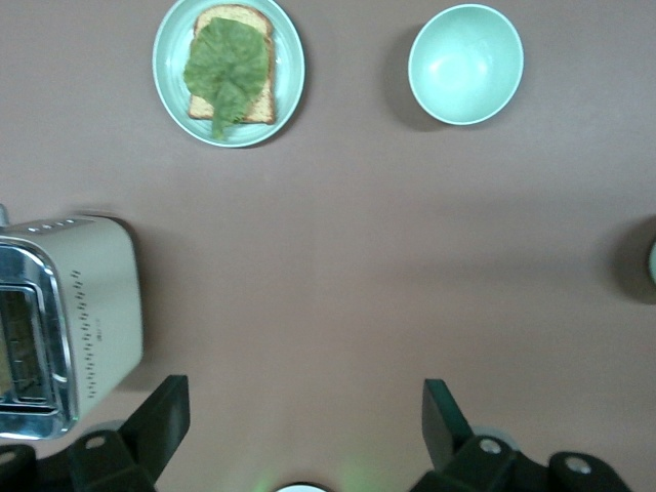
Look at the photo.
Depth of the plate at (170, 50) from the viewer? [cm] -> Estimated at 52.0 cm.
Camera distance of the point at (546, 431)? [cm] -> About 64.2 cm from the camera.
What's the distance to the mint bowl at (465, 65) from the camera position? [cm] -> It's about 50.9 cm away.
